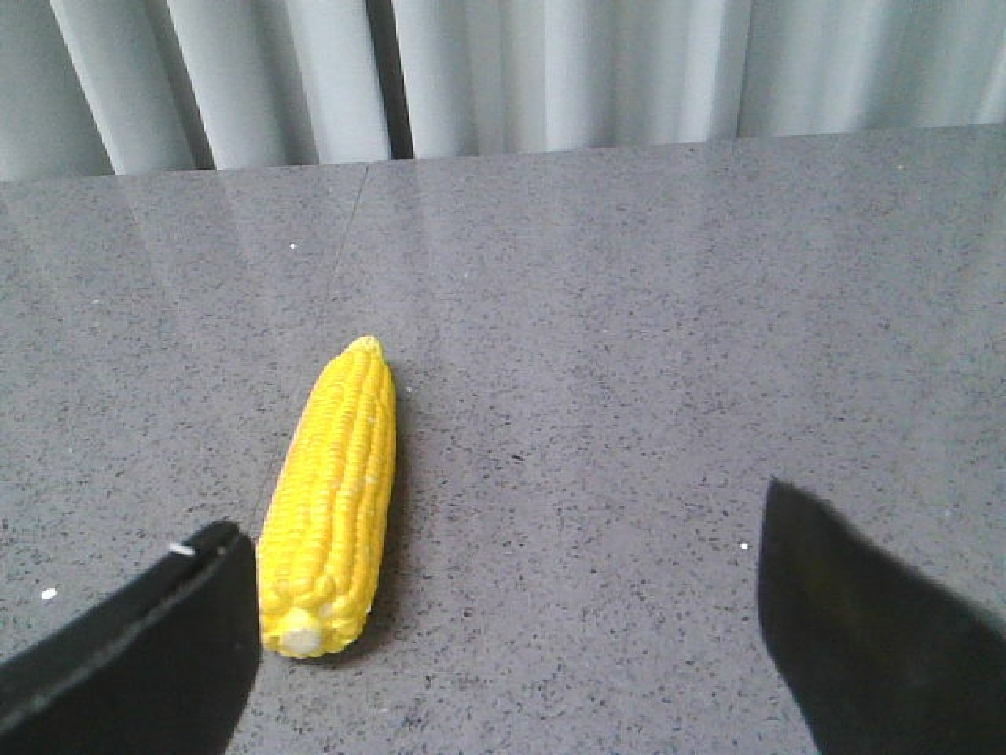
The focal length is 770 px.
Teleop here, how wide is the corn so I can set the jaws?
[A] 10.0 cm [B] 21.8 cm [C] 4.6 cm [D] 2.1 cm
[C]
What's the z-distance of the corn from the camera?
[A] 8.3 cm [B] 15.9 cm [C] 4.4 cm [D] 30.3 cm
[D]
